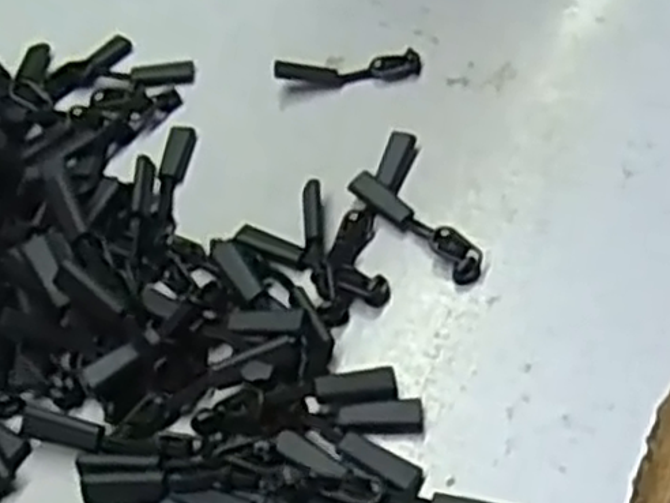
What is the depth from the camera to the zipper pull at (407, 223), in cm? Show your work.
Edges: (359, 172), (481, 278)
Actual span across the line of sight: about 5.2 cm
Span in pixels = sqrt((481 - 359)^2 + (278 - 172)^2) = 162 px
Focal length: about 950 px
Depth = focal length * actual span / span in pixels = 950 * 5.2 / 162 = 30.5 cm
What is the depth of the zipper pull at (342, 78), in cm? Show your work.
Edges: (274, 77), (422, 65)
Actual span across the line of sight: about 5.5 cm
Span in pixels = sqrt((422 - 274)^2 + (77 - 65)^2) = 148 px
Depth = focal length * actual span / span in pixels = 950 * 5.5 / 148 = 35.3 cm
